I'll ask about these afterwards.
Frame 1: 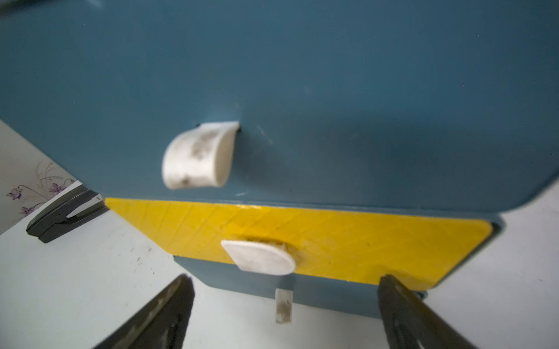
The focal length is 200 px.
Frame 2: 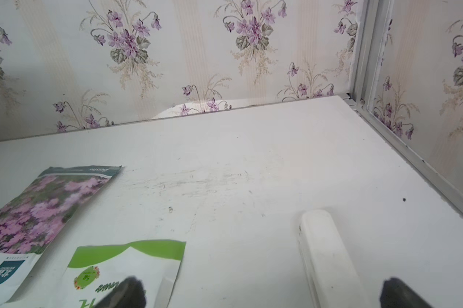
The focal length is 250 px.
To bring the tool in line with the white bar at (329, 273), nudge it right.
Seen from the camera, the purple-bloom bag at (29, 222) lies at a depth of 25.9 centimetres.
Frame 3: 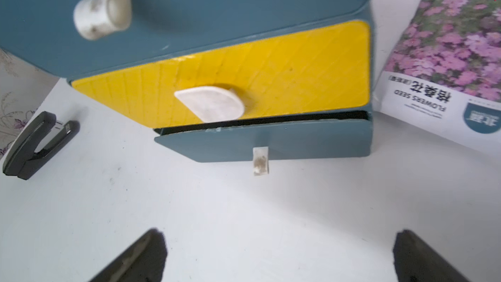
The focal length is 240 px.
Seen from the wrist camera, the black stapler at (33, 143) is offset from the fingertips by 35.3 centimetres to the left.
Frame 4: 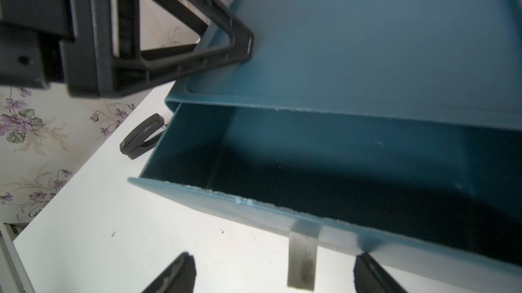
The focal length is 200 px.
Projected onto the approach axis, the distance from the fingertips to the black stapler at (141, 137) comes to 29.6 centimetres.
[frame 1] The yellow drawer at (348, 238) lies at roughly 8.5 centimetres from the camera.
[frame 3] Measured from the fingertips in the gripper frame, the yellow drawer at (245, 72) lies 1.6 centimetres to the left, 4.7 centimetres up and 5.7 centimetres forward.
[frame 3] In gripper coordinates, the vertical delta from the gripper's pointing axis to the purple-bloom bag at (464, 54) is 3.1 centimetres up.
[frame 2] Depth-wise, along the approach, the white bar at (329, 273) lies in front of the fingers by 5.5 centimetres.
